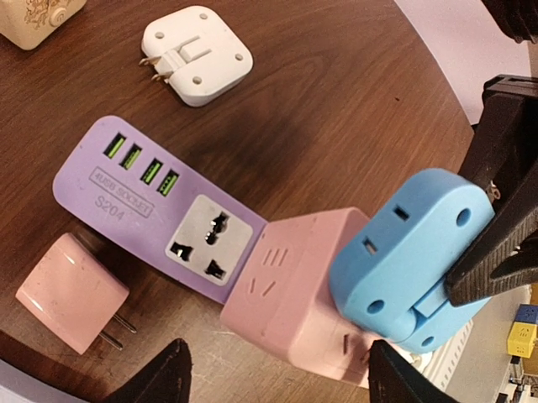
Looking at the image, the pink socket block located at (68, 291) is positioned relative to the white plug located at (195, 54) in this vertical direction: down.
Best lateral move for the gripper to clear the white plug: right.
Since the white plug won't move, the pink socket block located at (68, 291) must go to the right in the image to meet it.
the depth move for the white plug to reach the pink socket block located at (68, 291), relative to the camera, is closer
